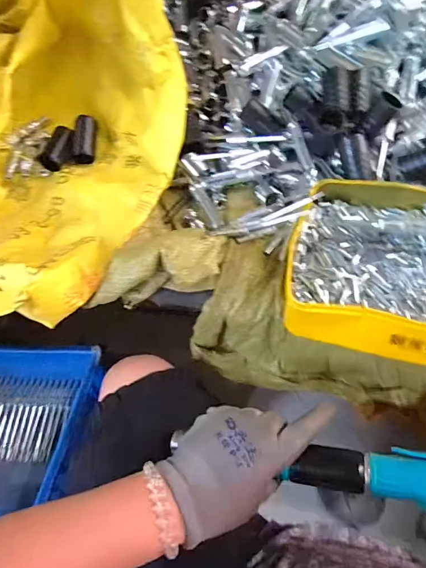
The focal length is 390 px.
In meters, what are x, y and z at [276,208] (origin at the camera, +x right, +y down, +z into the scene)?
(0.082, -0.097, 0.494)

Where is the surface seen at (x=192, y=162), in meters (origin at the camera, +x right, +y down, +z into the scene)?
(-0.028, -0.165, 0.522)

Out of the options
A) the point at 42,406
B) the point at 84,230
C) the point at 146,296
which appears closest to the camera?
the point at 146,296

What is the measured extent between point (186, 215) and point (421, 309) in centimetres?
29.7

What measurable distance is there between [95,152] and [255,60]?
0.284 metres

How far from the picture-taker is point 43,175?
548 mm

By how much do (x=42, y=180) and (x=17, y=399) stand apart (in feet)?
1.269

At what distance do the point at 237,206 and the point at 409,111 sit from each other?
26.4cm

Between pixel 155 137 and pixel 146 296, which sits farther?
pixel 155 137

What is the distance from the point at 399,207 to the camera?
1.588 feet

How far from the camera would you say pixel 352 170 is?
48.2 cm

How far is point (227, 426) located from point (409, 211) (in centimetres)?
33.6

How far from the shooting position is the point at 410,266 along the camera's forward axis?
438 mm

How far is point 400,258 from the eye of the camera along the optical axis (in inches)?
17.53

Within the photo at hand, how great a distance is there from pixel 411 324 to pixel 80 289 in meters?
0.339

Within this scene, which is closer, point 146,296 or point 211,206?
point 146,296

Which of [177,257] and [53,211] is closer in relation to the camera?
[177,257]

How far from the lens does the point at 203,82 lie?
60.0 centimetres

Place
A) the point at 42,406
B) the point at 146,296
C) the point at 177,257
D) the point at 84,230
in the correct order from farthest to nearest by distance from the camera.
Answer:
the point at 42,406 > the point at 84,230 > the point at 146,296 > the point at 177,257

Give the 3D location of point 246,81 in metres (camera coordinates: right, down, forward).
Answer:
(0.051, -0.311, 0.582)

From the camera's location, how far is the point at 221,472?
1.058 ft

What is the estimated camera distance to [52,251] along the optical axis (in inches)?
18.93

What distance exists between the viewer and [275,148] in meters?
0.542
